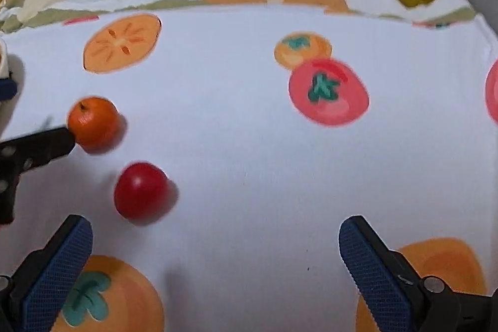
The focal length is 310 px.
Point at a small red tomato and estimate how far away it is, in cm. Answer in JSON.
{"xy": [141, 187], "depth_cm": 16.8}
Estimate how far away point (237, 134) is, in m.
0.202
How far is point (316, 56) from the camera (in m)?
0.227
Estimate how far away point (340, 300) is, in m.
0.135
